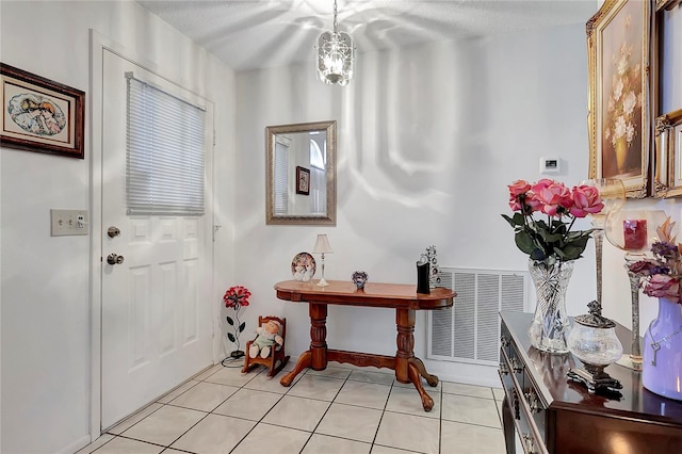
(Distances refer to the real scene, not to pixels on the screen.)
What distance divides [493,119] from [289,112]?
1.64 m

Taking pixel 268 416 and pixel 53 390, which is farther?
pixel 268 416

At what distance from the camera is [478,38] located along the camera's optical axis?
2.59 m

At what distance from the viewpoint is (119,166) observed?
2.09 meters

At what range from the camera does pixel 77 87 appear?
184 cm

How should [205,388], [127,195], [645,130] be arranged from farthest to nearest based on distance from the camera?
[205,388] → [127,195] → [645,130]

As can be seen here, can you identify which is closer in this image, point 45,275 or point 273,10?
point 45,275

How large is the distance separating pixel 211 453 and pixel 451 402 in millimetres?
1490

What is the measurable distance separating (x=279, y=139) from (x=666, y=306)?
273cm

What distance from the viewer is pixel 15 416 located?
1565 millimetres

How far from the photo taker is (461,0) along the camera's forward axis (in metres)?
2.15

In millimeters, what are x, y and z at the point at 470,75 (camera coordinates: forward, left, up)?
(2609, -957, 1122)

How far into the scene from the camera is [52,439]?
1716 millimetres

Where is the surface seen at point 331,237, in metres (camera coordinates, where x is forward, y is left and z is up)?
(2.91, 0.07, -0.08)

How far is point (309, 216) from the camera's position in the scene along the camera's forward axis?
295 centimetres

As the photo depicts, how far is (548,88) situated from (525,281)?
1353 mm

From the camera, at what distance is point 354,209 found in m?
2.85

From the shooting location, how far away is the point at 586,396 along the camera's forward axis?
2.80 ft

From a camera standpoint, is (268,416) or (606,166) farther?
(268,416)

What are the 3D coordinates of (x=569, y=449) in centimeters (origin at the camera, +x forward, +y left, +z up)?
(82, -53, -52)

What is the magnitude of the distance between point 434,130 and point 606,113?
4.19ft

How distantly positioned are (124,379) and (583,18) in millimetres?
3707

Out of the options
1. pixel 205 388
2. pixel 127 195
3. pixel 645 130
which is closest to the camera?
pixel 645 130
